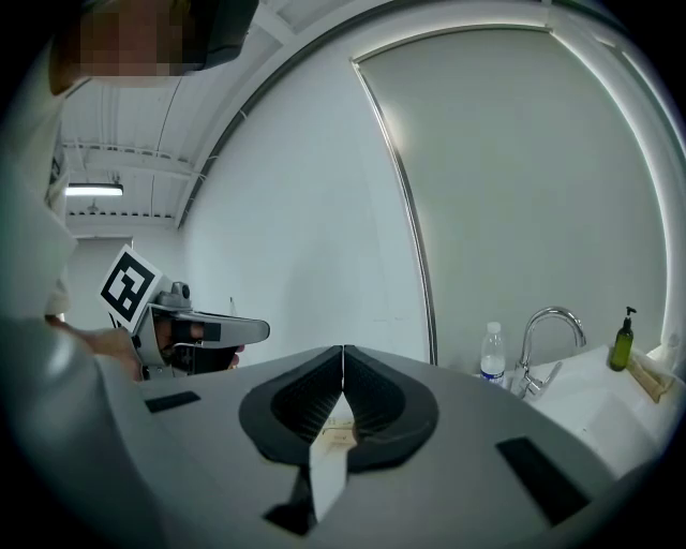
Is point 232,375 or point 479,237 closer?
point 232,375

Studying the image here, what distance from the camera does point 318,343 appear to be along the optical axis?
2.105 ft

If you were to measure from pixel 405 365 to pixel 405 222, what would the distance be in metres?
0.453

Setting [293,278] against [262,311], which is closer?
[293,278]

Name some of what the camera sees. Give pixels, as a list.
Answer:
- basin [600, 403]

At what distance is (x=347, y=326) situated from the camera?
564mm

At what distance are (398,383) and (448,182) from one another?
0.702 m

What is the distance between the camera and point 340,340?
58.4 centimetres

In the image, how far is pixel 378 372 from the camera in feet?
0.235

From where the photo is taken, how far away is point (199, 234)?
5.347 ft

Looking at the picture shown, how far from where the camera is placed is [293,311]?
28.04 inches

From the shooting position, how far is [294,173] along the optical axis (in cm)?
68.5

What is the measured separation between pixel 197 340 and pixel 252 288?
34.55 inches

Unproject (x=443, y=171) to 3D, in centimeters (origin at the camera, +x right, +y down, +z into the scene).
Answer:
(38.7, -39.4, 51.0)

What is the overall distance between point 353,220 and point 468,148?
556 mm

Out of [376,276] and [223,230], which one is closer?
[376,276]

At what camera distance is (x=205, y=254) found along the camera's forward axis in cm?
146.7

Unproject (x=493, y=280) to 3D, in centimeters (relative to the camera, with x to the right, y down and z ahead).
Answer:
(53.7, 2.8, 45.7)
